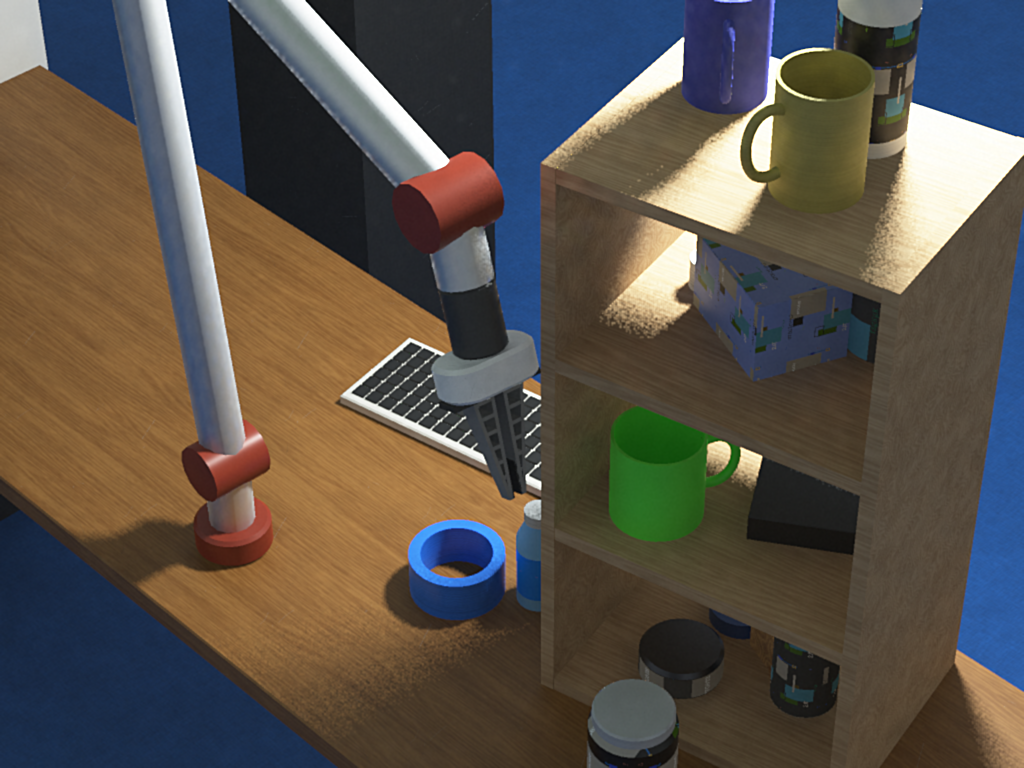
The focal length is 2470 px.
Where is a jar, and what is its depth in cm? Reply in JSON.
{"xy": [633, 727], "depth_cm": 223.5}
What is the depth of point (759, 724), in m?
2.41
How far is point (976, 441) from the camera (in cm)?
227.1
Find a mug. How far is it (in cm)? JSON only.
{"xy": [666, 485], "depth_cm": 226.8}
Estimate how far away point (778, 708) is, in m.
2.42
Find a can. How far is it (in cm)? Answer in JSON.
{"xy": [681, 657], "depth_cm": 243.2}
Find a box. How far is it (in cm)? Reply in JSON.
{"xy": [801, 511], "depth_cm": 230.1}
